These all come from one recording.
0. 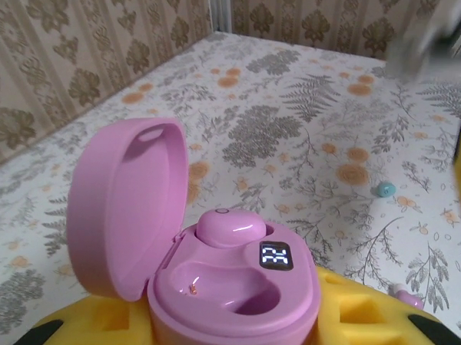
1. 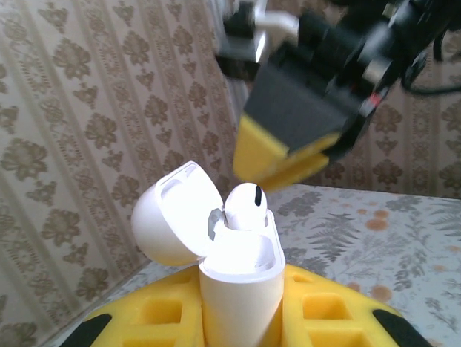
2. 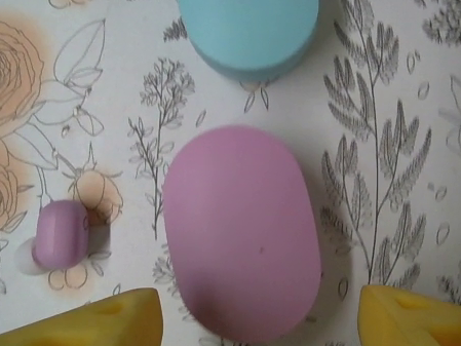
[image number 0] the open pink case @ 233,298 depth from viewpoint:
70 mm.
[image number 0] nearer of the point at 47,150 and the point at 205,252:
The point at 205,252.
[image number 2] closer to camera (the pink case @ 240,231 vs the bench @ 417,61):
The pink case.
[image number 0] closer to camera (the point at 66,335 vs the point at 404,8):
The point at 66,335.
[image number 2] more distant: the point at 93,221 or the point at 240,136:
The point at 93,221.
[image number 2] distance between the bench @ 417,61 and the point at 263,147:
64 mm.
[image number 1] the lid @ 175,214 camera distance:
67 mm.
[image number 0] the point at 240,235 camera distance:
85 mm.
